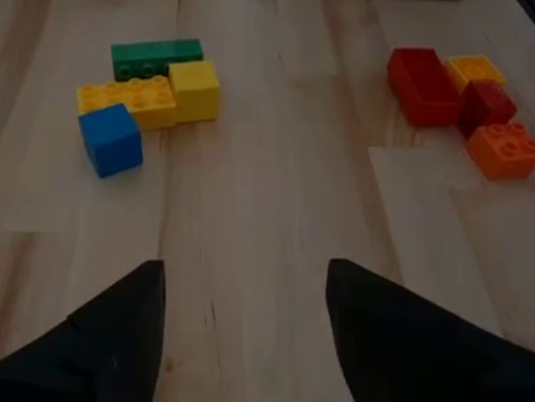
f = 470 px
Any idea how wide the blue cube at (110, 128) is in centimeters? 3.2 cm
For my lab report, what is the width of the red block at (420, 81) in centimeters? 3.8 cm
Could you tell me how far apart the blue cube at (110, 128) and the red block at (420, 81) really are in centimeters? 22.2 cm
